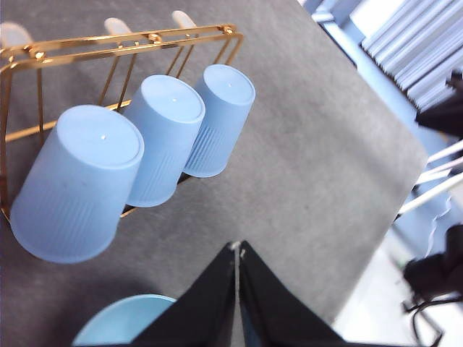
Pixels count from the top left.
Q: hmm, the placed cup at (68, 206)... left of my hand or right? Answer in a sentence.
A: To bring the tool in line with the placed cup at (68, 206), nudge it left.
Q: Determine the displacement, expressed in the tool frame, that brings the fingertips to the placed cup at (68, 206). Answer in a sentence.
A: Move the gripper 0.117 metres left, 0.029 metres down and 0.099 metres forward.
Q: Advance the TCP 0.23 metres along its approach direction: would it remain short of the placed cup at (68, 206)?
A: No
